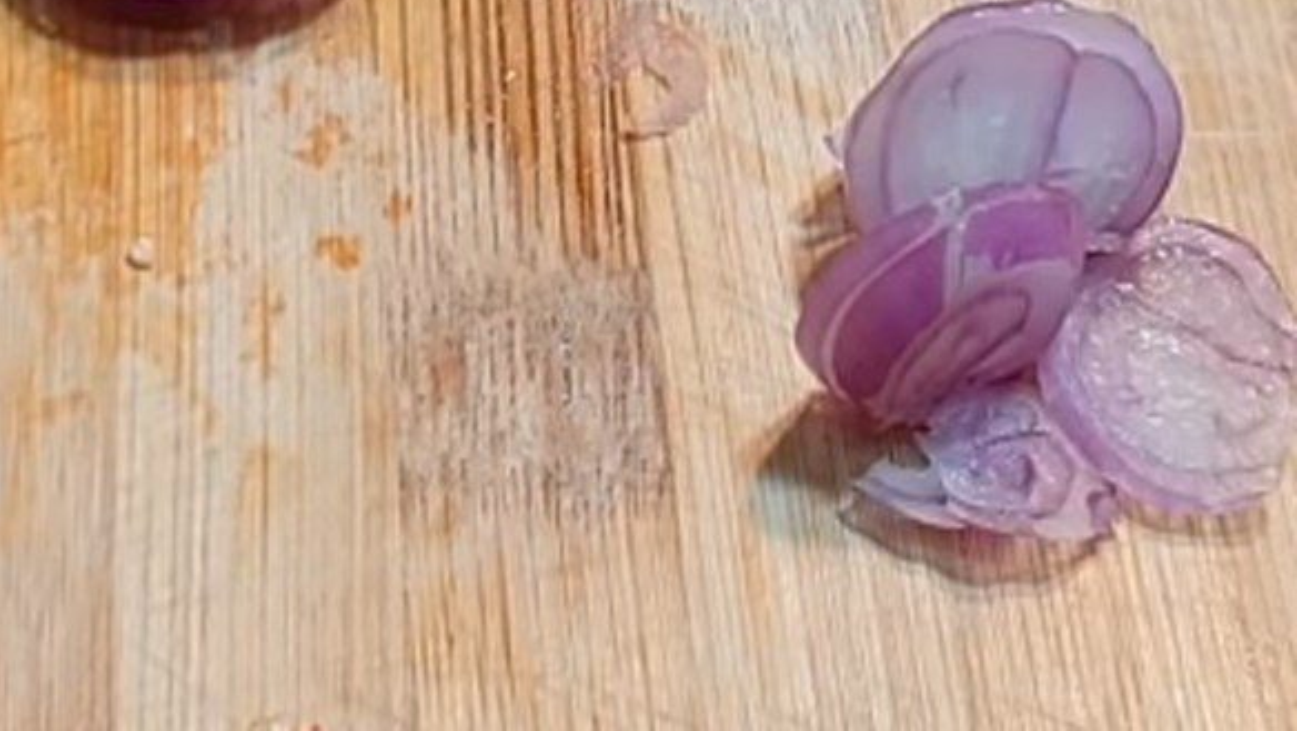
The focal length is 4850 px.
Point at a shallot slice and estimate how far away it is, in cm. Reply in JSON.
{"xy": [1020, 116], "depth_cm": 45.4}
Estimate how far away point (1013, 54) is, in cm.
45.6
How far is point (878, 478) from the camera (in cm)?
44.9
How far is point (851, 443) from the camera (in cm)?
45.2
